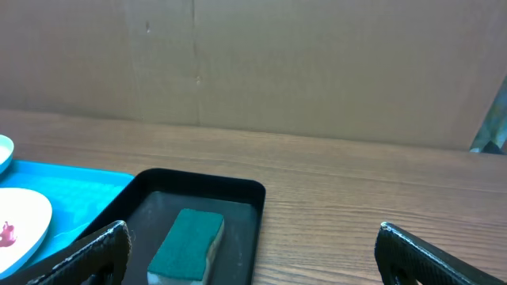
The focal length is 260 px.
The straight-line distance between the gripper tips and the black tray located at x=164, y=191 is 33.0cm.
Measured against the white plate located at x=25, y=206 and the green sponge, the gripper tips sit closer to the green sponge.
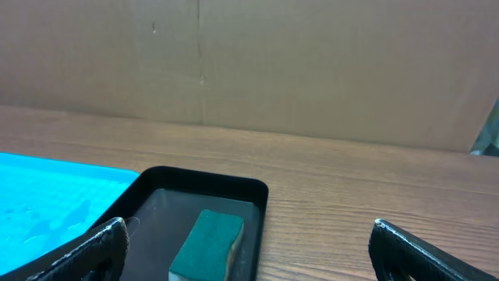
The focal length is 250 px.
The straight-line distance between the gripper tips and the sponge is 18.6cm.
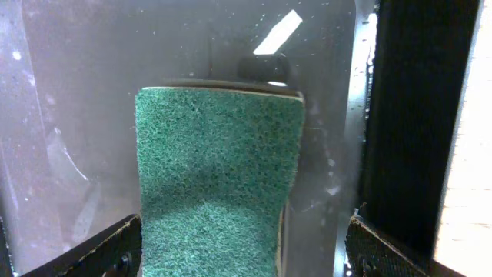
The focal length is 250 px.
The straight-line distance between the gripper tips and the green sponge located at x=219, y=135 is 3.9cm.
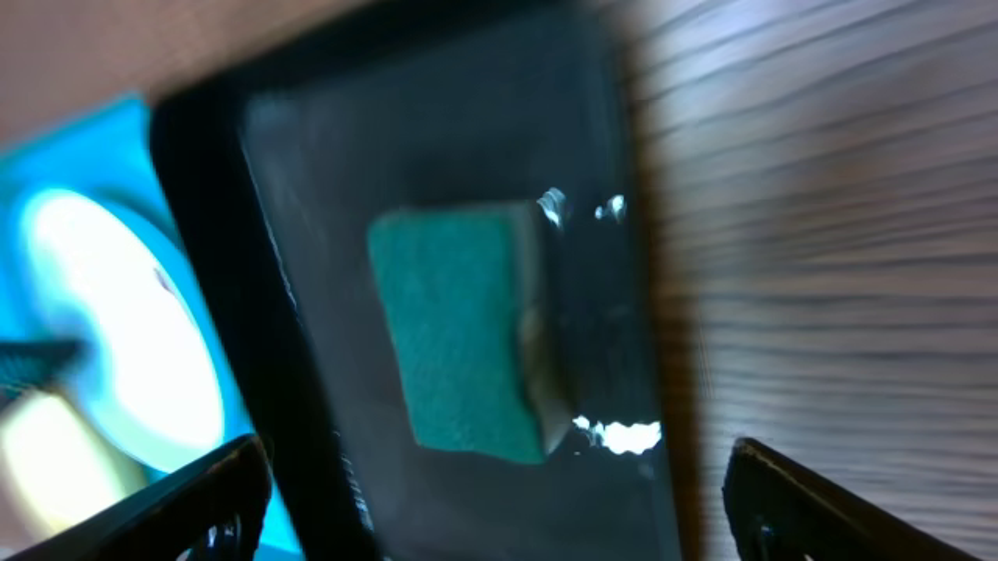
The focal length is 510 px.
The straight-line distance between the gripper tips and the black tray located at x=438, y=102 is 12.9cm.
